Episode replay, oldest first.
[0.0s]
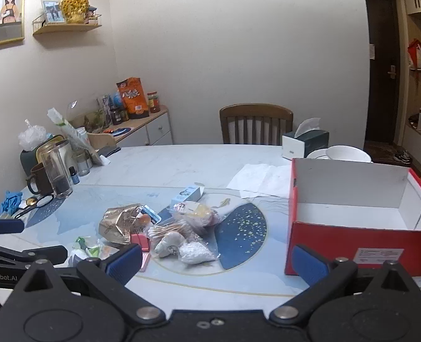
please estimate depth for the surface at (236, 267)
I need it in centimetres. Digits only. 35.1
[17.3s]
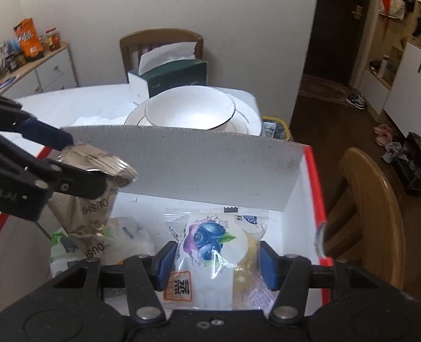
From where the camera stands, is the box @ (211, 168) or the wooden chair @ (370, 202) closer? box
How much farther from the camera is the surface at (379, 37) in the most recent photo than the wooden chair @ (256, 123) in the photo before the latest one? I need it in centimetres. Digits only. 38.1
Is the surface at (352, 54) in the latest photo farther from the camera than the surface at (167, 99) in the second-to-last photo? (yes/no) yes
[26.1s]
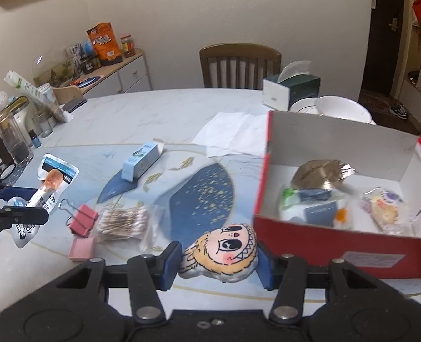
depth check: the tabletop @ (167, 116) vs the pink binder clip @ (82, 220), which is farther tabletop
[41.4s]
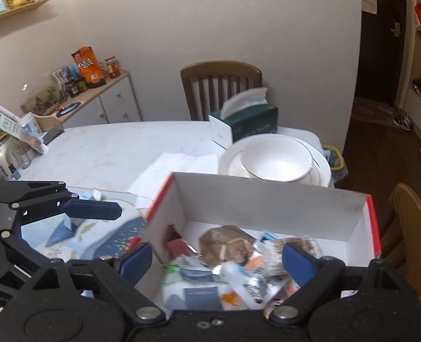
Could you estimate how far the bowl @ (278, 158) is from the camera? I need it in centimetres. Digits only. 38.5
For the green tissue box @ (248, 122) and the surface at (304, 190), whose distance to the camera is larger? green tissue box @ (248, 122)
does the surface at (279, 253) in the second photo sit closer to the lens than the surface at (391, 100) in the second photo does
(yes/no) yes
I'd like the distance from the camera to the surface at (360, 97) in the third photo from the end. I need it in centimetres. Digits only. 214.1
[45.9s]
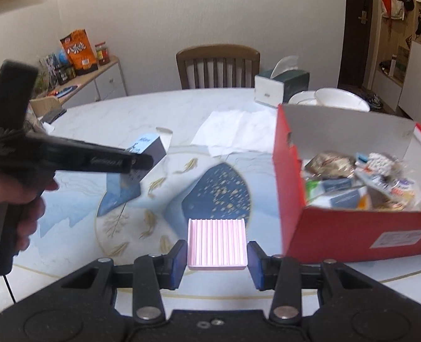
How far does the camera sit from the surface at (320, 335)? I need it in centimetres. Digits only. 3.9
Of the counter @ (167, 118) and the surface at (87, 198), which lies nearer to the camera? surface at (87, 198)
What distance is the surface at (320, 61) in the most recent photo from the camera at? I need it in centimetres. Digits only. 110.5
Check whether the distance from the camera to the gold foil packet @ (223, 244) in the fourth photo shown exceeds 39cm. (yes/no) no
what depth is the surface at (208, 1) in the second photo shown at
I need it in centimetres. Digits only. 86.0
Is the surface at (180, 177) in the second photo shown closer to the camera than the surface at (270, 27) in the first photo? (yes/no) yes
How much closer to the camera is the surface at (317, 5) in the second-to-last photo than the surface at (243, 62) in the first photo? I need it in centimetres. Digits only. 45.5
